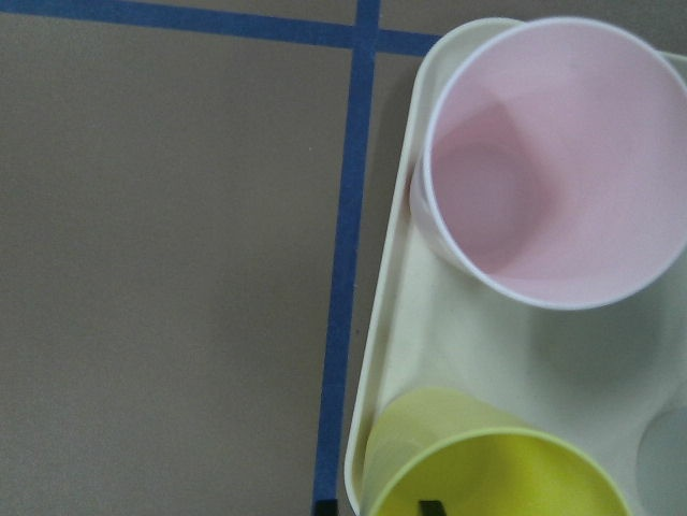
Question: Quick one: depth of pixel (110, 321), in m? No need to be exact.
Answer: Close to 0.21m.

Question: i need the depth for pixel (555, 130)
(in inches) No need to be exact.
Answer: I'd estimate 7in.

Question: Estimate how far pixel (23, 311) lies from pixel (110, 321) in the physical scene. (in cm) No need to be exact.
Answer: 4cm

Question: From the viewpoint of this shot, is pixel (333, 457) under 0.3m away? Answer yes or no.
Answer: Yes

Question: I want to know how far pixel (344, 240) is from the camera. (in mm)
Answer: Roughly 214mm from the viewpoint.

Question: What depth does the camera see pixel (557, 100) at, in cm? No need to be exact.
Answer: Roughly 17cm.

